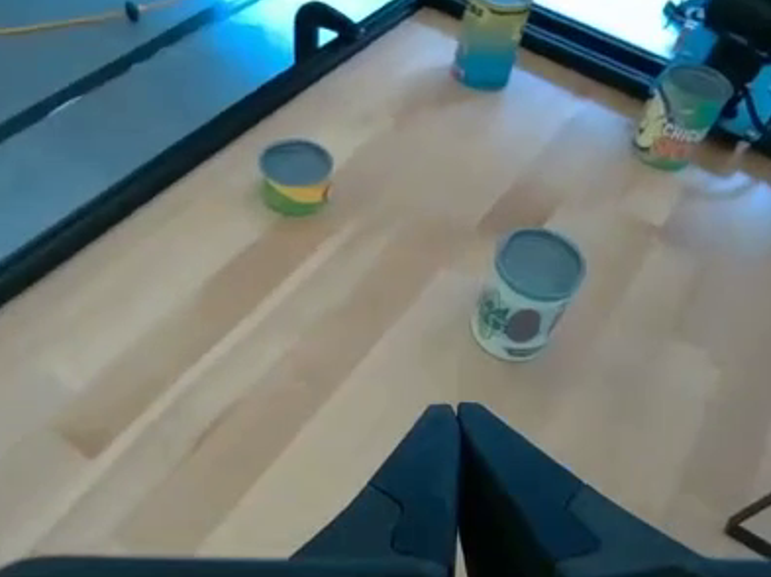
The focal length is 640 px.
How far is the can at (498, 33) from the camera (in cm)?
67.3
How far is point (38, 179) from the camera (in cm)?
176.1
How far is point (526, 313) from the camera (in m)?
0.444
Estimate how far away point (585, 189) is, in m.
0.627
